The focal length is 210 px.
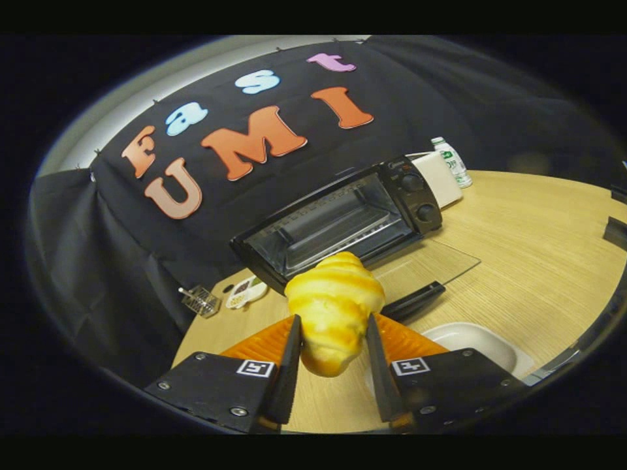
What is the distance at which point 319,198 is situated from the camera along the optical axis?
347mm

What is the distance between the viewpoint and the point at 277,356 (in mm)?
84

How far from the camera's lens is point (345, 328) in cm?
11.7

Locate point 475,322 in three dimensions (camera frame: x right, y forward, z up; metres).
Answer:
(0.173, 0.162, -0.108)

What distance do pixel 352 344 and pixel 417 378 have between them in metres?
0.063

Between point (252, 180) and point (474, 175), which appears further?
point (252, 180)

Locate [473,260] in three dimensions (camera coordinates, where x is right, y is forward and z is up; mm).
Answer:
(232, 248, -40)

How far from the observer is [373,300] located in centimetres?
14.4

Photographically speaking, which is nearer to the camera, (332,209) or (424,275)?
(424,275)

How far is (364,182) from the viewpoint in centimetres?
35.5

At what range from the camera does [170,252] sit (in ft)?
3.004

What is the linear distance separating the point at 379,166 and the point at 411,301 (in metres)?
0.252

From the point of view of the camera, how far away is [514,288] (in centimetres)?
15.8

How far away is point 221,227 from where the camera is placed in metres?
0.890

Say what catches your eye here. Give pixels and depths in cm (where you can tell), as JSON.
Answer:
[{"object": "packet", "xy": [245, 291], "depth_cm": 55.0}, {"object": "small wire rack", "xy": [200, 300]}, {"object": "black toaster oven", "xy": [344, 219], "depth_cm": 51.8}, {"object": "white dish", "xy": [479, 343]}, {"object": "small bottle", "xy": [451, 160], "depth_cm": 47.9}, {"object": "wooden table", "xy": [537, 261]}]

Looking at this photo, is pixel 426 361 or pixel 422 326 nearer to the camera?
pixel 426 361

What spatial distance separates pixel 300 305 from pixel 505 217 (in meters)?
0.401

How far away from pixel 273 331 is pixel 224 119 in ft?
3.060
